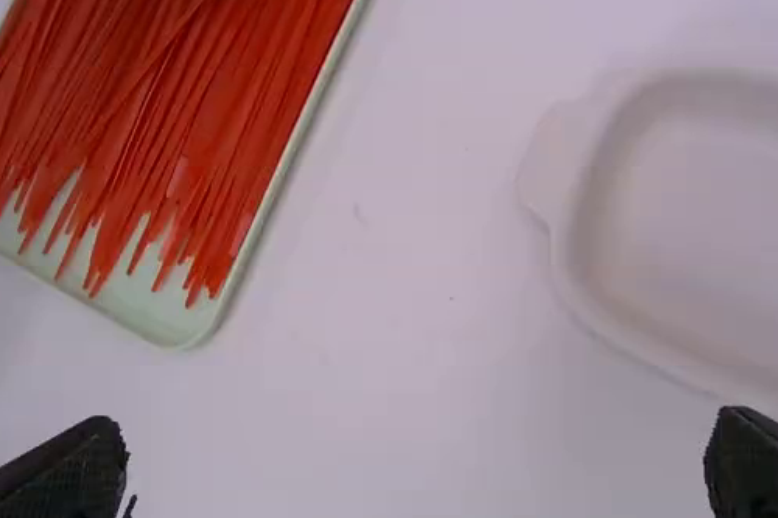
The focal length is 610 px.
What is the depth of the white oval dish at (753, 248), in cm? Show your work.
Physical size ≈ 14.8 cm
Edge pixels: (713, 67), (713, 392)
Apparent size = 392 - 67 = 325 px
Depth = focal length * physical size / apparent size = 610 * 14.8 / 325 = 27.8 cm
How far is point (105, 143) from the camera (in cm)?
40.4
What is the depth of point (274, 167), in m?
0.364
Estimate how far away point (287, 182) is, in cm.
37.0
